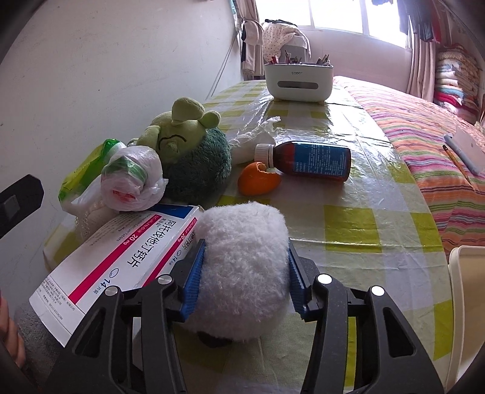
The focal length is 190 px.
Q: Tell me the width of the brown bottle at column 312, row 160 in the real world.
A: About 1.5 in.
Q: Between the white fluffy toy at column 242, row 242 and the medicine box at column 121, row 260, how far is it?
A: That's roughly 3.0 in.
